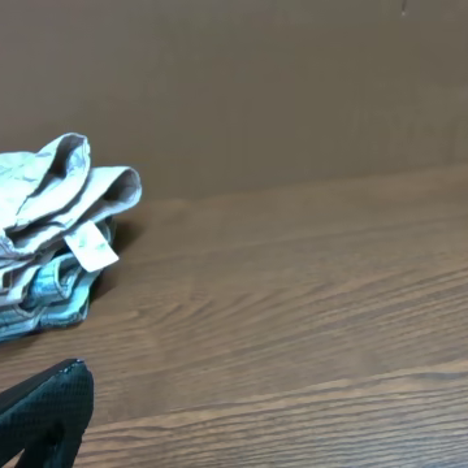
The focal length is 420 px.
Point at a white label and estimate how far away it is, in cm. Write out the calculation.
Location: (89, 245)
Opposite edges: (77, 228), (103, 267)
Size in the image = sqrt((103 - 77)^2 + (267 - 228)^2) = 47 px
Physical size ≈ 4.4 cm
Depth = focal length * physical size / size in the image = 420 * 4.4 / 47 = 39.3 cm
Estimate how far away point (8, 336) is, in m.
0.36
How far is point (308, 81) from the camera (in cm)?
55.2
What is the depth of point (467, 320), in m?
0.35
